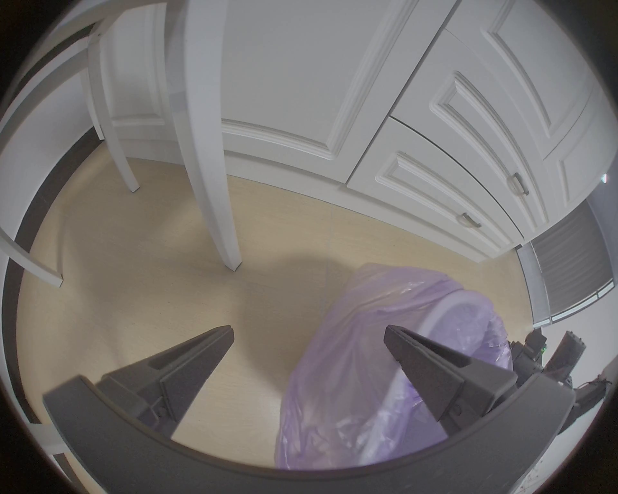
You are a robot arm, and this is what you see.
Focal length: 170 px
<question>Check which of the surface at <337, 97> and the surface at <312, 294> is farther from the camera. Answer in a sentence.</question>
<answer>For the surface at <337, 97> versus the surface at <312, 294>, the deeper object is the surface at <312, 294>.</answer>
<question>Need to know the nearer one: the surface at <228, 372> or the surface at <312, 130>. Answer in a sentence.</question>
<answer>Measured from the camera, the closer of the surface at <228, 372> and the surface at <312, 130> is the surface at <228, 372>.</answer>
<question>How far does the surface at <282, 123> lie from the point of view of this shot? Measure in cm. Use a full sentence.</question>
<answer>The distance between the camera and the surface at <282, 123> comes out to 27.2 cm.</answer>
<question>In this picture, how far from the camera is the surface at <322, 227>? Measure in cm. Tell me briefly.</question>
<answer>The surface at <322, 227> sits 40.3 cm from the camera.</answer>
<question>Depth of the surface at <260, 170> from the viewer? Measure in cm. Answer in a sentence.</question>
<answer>Along the camera's viewing axis, the surface at <260, 170> is 38.5 cm out.</answer>
